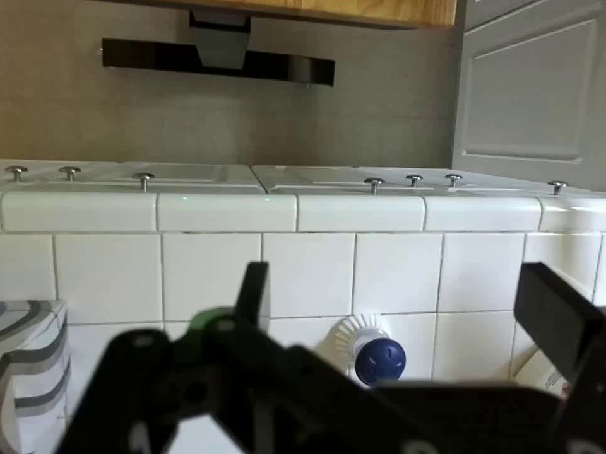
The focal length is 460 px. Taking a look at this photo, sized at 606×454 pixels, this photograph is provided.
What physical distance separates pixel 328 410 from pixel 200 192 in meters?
0.500

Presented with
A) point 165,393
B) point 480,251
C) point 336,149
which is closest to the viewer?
point 165,393

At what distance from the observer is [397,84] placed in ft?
4.183

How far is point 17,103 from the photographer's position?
114.1cm

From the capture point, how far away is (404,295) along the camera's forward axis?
58.2cm

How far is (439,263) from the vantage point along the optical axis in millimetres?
583

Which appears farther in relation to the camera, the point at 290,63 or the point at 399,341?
the point at 290,63

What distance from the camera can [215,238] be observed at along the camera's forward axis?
1.782 feet

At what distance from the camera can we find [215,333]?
11.2cm

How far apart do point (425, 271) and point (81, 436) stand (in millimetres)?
536

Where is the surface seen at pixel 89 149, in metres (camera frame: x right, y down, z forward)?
(-0.539, -0.196, 1.179)

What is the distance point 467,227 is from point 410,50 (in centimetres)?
84.9

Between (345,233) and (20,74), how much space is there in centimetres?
100.6

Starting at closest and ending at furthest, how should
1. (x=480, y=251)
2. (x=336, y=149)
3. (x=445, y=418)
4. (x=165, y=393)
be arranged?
1. (x=445, y=418)
2. (x=165, y=393)
3. (x=480, y=251)
4. (x=336, y=149)

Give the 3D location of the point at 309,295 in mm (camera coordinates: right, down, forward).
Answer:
(8, 84, 565)

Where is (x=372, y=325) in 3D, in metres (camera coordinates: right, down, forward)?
(0.086, 0.121, 0.571)

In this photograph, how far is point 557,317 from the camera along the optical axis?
0.134 m

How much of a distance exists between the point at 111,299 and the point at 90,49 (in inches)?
33.45

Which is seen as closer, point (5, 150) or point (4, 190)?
point (4, 190)

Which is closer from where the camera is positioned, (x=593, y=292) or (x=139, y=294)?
(x=139, y=294)

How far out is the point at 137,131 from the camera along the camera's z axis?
1190mm

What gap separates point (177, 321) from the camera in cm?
55.5

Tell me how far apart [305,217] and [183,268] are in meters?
0.156
